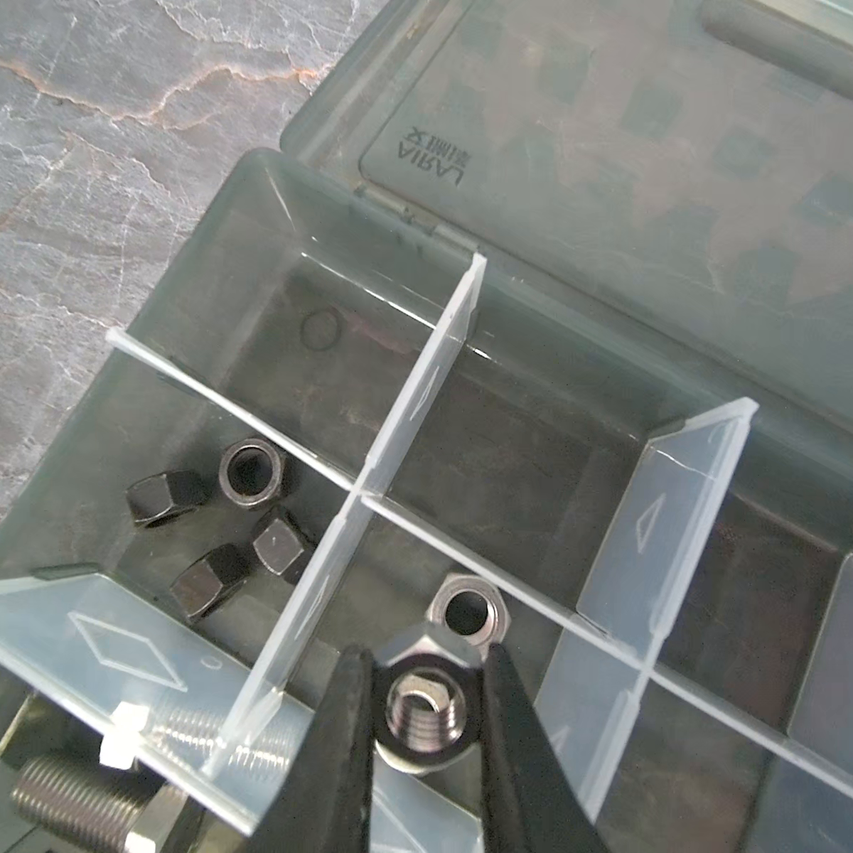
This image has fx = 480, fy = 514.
Input: Comparing the silver nut at (426, 713) with the organiser case at (230, 221), which one lies farther from the fingertips of the gripper?
Output: the organiser case
Input: Determine whether the silver nut at (426, 713) is down or up from the smoky lid at (792, 185) in the image.
Output: down
Input: From the camera's view, does the gripper sit left or right of the smoky lid at (792, 185)?
Output: left
Input: Moving the smoky lid at (792, 185) so it sits at the silver nut at (426, 713): farther from the camera, or closer to the camera?
Output: closer
